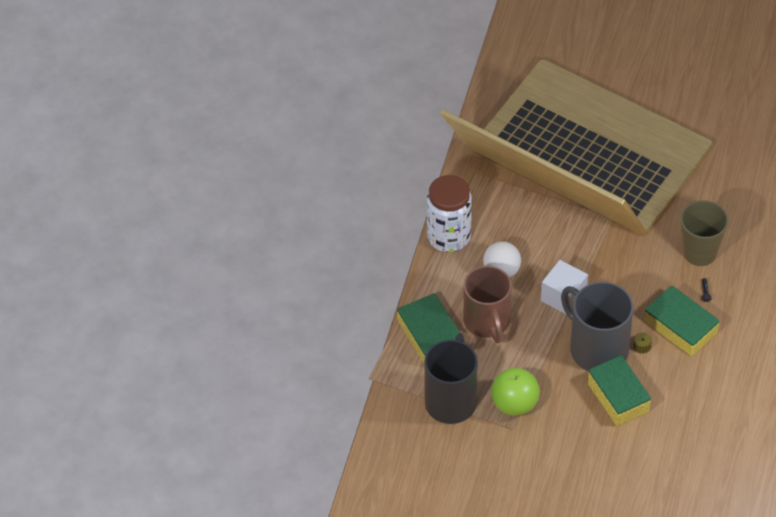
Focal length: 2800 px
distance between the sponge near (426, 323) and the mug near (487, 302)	0.11m
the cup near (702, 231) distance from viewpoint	4.26m
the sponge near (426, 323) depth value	4.15m
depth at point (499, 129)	4.39m
